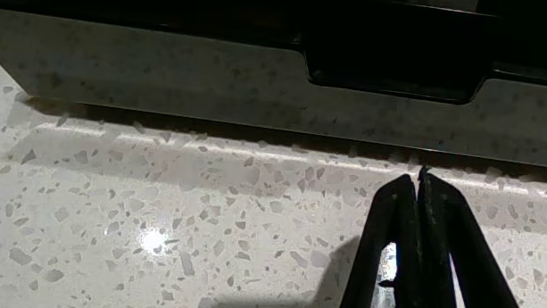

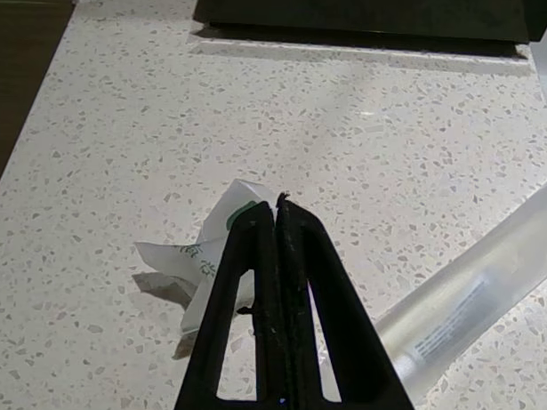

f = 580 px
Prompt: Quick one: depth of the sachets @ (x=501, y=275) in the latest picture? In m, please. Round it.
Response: 0.27

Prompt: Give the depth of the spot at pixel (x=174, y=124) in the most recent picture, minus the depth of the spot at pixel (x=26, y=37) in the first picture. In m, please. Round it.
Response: 0.18

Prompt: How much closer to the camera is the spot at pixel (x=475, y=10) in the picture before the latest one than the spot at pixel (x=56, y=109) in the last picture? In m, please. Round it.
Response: 0.22

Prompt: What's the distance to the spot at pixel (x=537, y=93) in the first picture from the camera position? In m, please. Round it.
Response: 0.14

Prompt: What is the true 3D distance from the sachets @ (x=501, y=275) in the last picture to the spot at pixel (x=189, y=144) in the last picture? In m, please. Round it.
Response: 0.18

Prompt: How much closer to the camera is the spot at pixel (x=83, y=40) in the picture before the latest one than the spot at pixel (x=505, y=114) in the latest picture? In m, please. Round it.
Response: 0.20

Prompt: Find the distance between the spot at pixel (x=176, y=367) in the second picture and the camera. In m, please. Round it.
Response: 0.26

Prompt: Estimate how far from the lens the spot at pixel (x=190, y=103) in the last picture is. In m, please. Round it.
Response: 0.36

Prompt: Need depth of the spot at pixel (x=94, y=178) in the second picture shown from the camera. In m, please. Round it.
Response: 0.32

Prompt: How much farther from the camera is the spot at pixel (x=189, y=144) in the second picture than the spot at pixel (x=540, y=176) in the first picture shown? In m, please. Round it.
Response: 0.16

